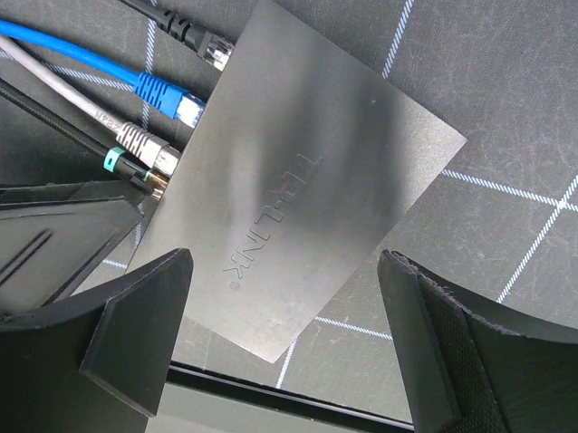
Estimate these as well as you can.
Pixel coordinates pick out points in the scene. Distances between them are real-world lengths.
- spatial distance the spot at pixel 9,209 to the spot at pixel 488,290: 24 centimetres
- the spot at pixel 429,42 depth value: 15 centimetres
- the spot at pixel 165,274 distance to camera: 12 centimetres
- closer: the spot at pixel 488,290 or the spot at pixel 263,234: the spot at pixel 263,234
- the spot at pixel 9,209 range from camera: 14 centimetres
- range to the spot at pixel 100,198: 17 centimetres
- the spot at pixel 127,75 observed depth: 16 centimetres
